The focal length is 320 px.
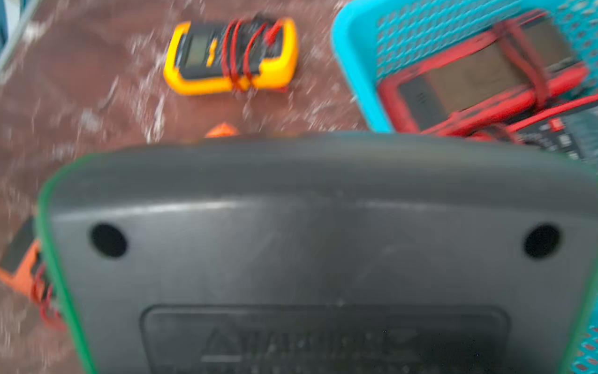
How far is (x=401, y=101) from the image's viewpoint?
1.038 ft

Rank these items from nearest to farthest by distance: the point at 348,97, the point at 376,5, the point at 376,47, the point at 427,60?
the point at 376,5
the point at 376,47
the point at 427,60
the point at 348,97

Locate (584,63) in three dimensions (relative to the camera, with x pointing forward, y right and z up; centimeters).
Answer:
(30.0, 28.2, 11.3)

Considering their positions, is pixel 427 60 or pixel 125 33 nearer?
pixel 427 60

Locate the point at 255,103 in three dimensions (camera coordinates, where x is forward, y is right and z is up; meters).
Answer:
(0.380, -0.050, 0.090)

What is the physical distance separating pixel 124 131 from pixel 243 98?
0.476 ft

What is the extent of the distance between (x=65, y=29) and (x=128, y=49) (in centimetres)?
9.3

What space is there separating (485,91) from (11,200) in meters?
0.530

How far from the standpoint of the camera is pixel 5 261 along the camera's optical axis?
0.321 metres

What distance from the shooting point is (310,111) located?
37.0cm

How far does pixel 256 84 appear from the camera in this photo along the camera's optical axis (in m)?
0.354

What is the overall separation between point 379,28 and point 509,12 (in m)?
0.156

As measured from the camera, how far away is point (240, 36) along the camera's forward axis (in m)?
0.348

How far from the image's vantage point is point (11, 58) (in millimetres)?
437

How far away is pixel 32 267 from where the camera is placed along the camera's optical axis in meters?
0.311

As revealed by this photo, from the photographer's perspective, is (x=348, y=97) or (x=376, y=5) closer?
(x=376, y=5)

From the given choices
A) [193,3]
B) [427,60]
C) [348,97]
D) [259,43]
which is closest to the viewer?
[427,60]

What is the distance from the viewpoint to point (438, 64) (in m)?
0.321

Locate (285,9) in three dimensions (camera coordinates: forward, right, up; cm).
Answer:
(40.8, -1.5, 20.5)

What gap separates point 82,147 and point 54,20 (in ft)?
0.582

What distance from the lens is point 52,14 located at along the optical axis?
1.466 ft

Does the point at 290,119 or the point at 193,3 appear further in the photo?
the point at 193,3

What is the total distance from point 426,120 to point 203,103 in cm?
25.3
